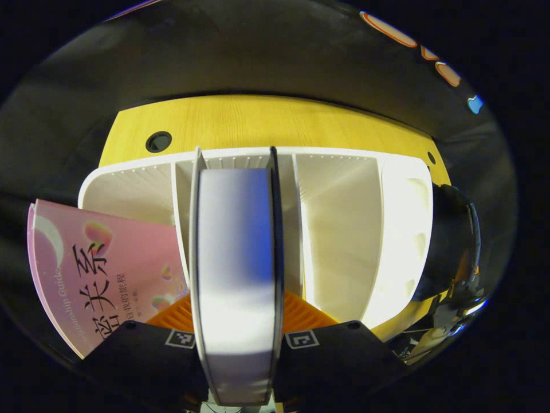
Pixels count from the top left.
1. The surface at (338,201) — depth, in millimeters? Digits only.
236
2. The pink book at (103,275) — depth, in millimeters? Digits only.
72
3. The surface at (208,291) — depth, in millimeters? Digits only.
62
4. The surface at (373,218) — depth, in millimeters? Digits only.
169
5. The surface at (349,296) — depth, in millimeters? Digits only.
206
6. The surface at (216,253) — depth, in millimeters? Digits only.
67
